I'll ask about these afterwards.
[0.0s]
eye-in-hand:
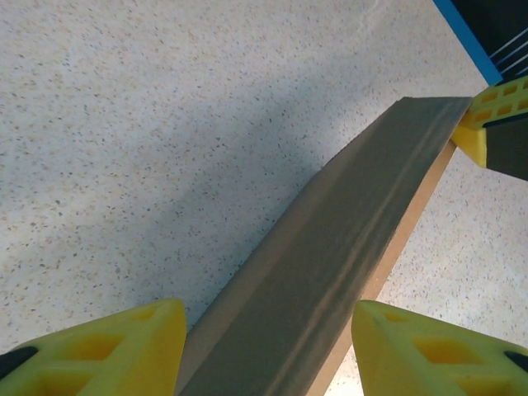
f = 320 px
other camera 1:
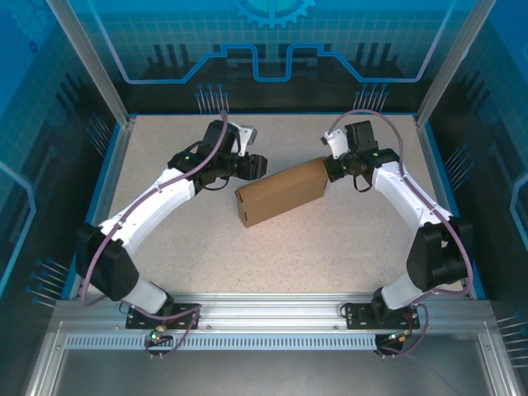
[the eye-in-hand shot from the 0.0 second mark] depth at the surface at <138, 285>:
29 cm.
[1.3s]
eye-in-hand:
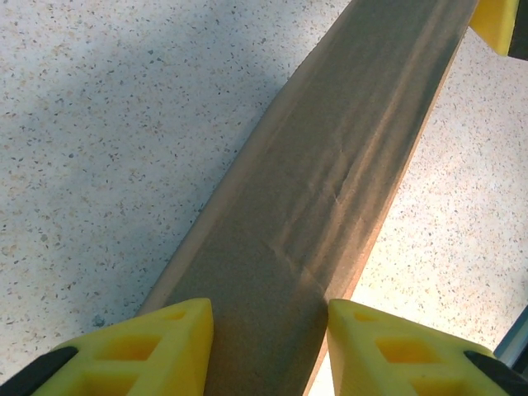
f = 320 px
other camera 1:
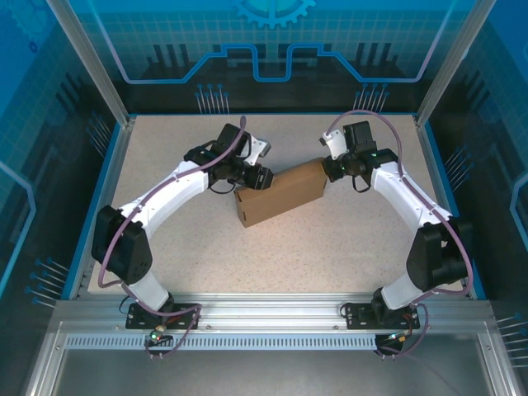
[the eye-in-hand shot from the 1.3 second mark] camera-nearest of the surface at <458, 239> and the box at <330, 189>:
The box at <330, 189>.
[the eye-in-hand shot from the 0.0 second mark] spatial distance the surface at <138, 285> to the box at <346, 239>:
21 cm.
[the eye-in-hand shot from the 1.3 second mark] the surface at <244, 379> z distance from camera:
9 cm.
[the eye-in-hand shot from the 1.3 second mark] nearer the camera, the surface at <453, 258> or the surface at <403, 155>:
The surface at <403, 155>.
